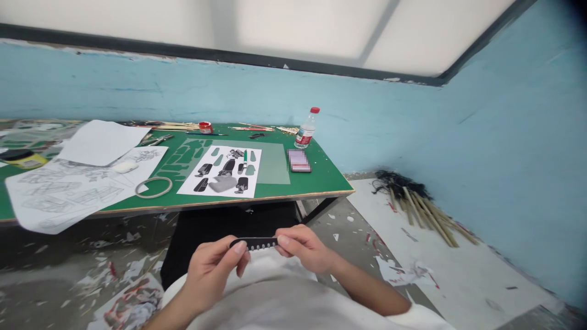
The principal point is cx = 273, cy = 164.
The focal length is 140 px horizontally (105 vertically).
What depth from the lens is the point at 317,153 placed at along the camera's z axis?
0.632m

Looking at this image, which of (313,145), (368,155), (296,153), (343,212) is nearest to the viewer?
(296,153)

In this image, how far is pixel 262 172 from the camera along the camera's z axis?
502 millimetres

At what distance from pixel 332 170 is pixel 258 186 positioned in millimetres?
295

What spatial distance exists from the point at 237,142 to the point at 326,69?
61.4 centimetres

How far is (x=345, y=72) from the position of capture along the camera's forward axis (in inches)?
27.40

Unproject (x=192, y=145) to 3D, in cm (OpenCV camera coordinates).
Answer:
(-33.2, -10.1, 58.8)

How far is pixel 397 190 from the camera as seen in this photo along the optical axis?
1.434 metres

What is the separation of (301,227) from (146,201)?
403mm

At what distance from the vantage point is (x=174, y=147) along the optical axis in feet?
1.854

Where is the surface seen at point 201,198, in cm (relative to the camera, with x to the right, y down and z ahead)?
(-20.0, 12.6, 39.7)

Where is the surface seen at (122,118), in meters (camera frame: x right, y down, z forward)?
(-0.716, -0.289, 0.678)

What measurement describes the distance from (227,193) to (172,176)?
0.194m

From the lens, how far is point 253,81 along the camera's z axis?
2.184 feet

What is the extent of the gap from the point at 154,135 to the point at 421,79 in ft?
4.576

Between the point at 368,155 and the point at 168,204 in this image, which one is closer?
the point at 168,204

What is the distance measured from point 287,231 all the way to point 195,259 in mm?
132

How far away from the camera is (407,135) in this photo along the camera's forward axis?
111.6 centimetres

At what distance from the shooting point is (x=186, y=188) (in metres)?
0.416

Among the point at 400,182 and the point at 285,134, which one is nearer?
the point at 285,134

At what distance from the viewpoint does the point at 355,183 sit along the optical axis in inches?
60.56

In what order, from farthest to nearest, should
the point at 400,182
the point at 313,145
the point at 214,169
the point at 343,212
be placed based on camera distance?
the point at 400,182
the point at 343,212
the point at 313,145
the point at 214,169
